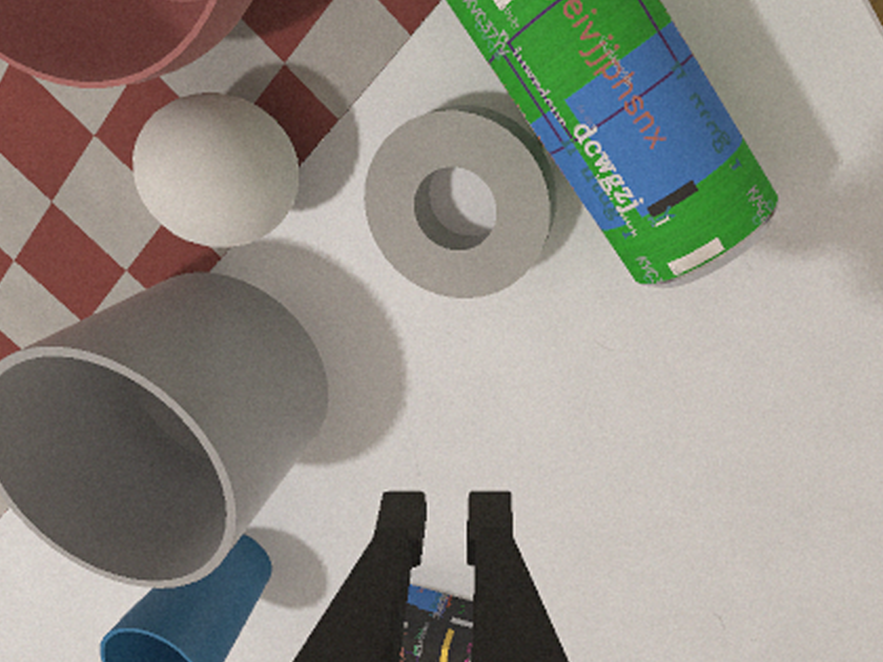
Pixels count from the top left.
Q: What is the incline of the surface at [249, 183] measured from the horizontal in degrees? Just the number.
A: 54
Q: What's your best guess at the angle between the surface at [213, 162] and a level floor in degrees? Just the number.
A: 36
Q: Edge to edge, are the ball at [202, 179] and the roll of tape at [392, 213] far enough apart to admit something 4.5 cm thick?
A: nope
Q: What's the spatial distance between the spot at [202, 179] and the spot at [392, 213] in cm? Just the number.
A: 6.6
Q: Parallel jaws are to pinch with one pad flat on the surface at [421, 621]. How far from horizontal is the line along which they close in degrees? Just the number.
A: 0
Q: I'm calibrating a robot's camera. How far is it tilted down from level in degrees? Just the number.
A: 59
